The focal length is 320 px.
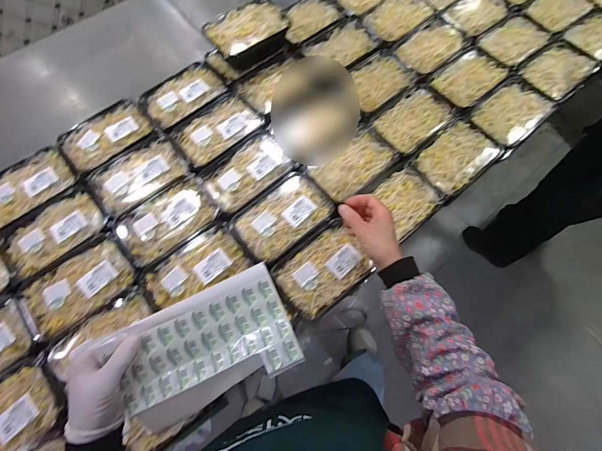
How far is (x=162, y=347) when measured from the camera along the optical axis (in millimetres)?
378

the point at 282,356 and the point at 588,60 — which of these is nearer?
the point at 282,356

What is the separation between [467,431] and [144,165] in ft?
2.240

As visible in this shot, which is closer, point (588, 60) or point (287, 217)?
point (287, 217)

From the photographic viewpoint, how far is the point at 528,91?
726mm

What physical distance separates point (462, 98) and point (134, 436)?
905 millimetres

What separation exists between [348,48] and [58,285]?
0.791m

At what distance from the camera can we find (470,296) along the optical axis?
1533mm

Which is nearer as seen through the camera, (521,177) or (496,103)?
(496,103)

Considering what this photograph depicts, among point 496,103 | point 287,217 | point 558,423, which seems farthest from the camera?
point 558,423

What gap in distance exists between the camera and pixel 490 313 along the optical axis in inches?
59.69

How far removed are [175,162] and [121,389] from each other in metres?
0.439

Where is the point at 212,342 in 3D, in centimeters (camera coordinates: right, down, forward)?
(-10.5, 13.9, 38.5)

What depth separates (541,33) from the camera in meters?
0.794

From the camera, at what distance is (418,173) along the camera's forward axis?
655 mm

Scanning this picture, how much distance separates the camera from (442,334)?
40.9 centimetres

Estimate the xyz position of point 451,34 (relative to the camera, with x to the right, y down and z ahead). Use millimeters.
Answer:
(375, -474, 787)

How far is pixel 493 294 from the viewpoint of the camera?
5.003 ft

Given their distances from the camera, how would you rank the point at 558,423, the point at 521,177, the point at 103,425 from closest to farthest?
the point at 103,425
the point at 558,423
the point at 521,177

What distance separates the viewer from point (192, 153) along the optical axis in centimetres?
67.8

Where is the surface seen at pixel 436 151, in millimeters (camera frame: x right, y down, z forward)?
(286, -157, 668)

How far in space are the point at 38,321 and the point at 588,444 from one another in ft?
6.424

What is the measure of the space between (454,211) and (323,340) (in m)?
0.967
